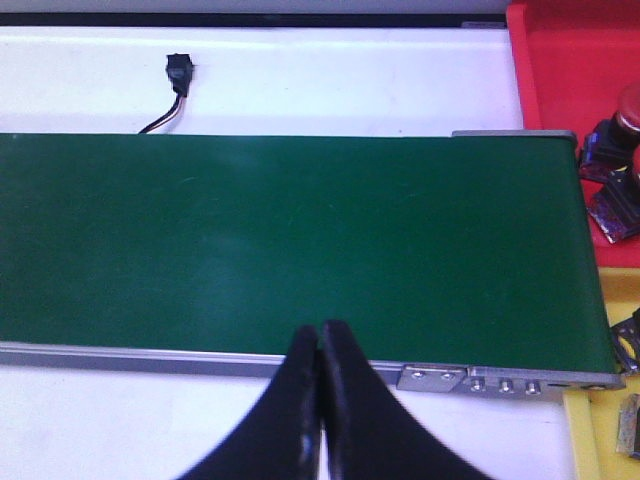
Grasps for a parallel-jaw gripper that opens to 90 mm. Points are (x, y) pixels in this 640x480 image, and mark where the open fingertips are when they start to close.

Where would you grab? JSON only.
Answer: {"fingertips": [[157, 78], [202, 76]]}

